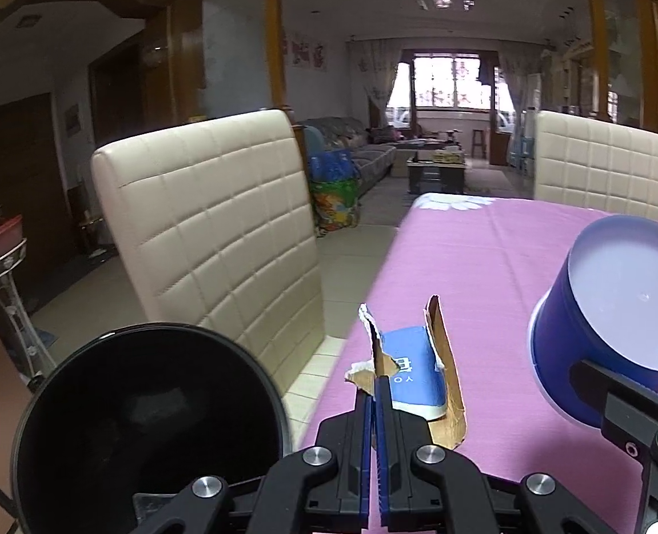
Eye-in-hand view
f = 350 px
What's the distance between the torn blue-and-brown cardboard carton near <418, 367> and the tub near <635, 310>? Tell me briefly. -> Approximately 9.0 cm.
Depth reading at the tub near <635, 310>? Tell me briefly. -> I'd estimate 8.6 cm.
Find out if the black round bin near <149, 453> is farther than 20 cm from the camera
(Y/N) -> Y
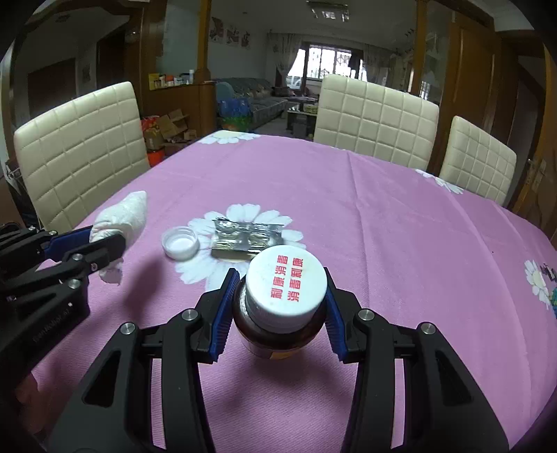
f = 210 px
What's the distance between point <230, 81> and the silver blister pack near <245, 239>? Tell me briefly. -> Approximately 417.5 cm.
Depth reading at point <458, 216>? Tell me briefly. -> I'd estimate 31.2 cm.
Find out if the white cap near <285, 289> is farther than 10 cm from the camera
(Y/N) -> N
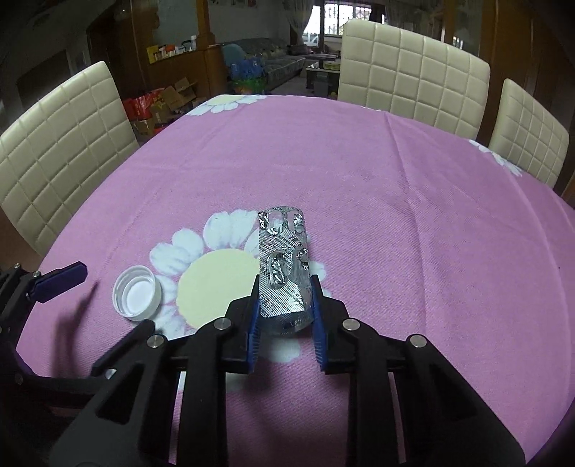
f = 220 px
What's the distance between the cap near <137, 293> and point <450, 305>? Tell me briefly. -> Approximately 22.9 cm.
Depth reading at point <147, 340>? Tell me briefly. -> I'd estimate 6.2 cm.
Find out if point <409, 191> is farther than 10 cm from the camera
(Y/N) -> Y
